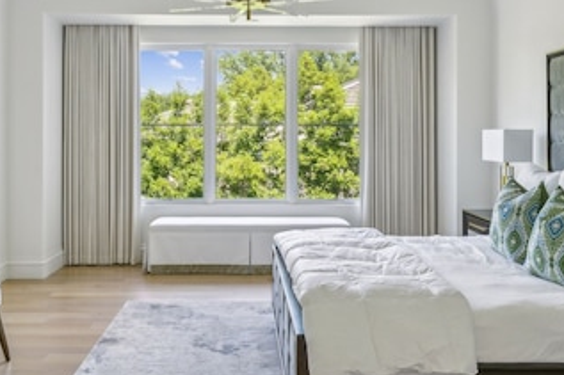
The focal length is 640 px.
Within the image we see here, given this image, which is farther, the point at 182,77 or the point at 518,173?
the point at 182,77

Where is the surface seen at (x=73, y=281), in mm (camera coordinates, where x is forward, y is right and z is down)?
(5346, -1756, 786)

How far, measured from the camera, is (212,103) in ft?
20.3

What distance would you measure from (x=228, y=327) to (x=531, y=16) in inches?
122

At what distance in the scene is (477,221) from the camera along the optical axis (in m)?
4.68

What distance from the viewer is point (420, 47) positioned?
5983 millimetres

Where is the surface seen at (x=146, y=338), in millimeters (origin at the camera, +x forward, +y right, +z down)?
(3851, -814, 897)

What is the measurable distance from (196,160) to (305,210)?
117 centimetres

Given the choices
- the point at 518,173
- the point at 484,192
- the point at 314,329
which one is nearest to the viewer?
the point at 314,329

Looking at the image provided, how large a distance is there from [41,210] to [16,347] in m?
1.96

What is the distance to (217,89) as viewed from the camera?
6.19m

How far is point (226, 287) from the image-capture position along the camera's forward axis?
523 centimetres

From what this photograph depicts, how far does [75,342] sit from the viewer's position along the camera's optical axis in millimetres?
3805

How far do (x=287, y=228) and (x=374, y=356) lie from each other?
3402mm

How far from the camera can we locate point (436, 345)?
239cm

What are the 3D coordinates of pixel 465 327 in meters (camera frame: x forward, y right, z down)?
(2.42, 0.67, 0.51)

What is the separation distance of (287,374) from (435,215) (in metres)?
3.58

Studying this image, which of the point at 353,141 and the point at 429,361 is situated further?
the point at 353,141

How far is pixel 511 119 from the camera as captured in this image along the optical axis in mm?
5128

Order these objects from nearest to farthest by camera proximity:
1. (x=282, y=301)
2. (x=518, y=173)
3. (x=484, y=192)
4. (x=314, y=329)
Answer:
1. (x=314, y=329)
2. (x=282, y=301)
3. (x=518, y=173)
4. (x=484, y=192)

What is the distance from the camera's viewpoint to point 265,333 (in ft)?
13.0

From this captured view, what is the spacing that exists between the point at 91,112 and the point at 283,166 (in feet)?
6.30

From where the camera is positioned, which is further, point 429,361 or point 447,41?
point 447,41
